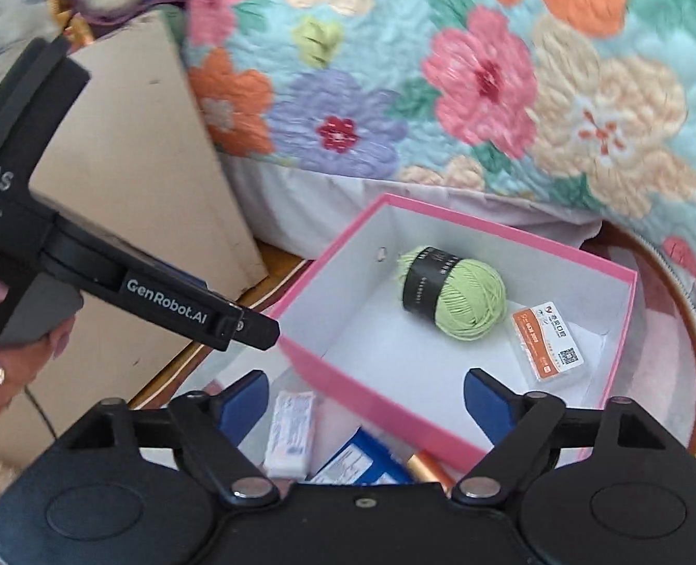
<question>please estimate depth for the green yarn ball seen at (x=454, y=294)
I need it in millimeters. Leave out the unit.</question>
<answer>367</answer>
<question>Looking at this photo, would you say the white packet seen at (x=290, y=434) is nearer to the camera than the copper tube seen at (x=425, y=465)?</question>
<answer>no</answer>
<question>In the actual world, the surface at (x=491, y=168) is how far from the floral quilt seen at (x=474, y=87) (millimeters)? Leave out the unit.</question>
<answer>89</answer>
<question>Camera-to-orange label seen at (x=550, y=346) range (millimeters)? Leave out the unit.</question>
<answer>335</answer>
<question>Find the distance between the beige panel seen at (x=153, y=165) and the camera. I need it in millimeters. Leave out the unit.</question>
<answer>371</answer>
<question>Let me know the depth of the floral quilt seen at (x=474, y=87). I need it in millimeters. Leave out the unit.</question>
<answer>343</answer>
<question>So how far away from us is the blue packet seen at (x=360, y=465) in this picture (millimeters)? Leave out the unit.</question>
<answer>324</answer>
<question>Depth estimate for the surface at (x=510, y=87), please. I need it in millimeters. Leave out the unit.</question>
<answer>293</answer>
